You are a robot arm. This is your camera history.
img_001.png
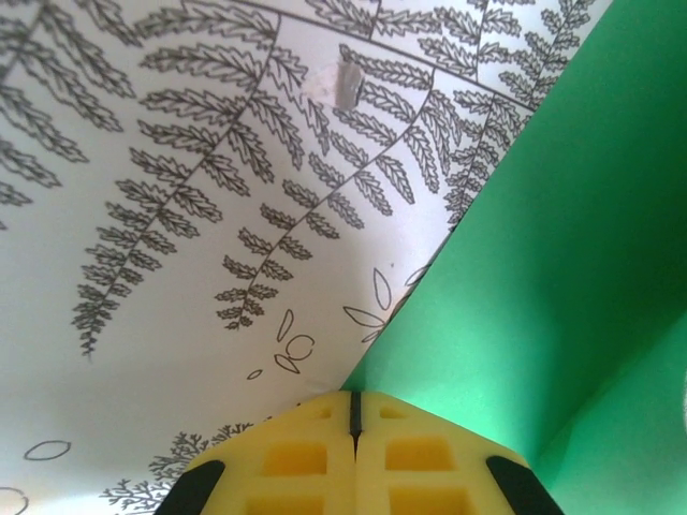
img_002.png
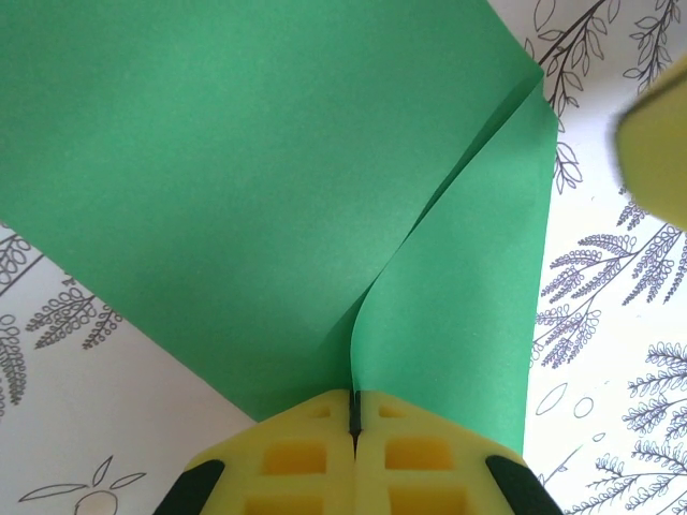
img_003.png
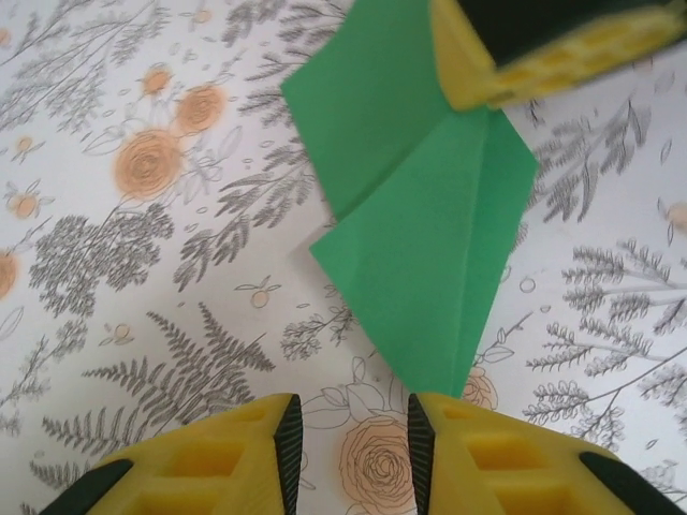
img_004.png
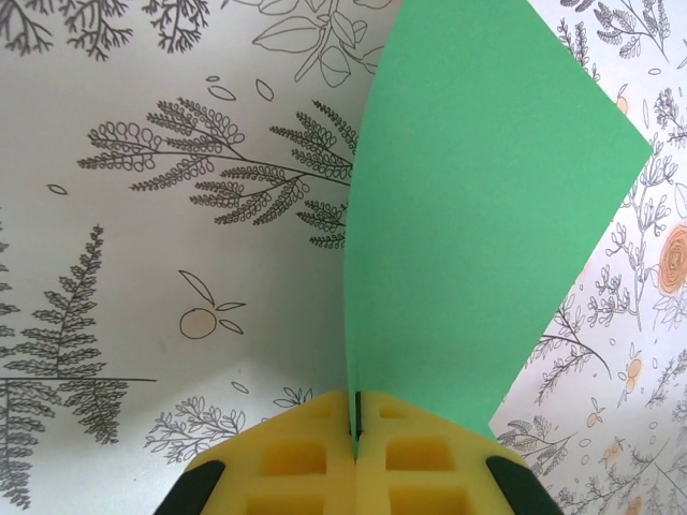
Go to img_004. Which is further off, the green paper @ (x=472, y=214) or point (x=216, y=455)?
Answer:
green paper @ (x=472, y=214)
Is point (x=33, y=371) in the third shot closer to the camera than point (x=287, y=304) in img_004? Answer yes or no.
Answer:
No
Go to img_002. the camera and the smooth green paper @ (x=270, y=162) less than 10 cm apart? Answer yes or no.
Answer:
Yes
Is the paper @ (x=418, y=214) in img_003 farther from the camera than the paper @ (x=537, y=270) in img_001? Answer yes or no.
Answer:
Yes
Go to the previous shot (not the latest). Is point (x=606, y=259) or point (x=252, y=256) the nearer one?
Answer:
point (x=606, y=259)
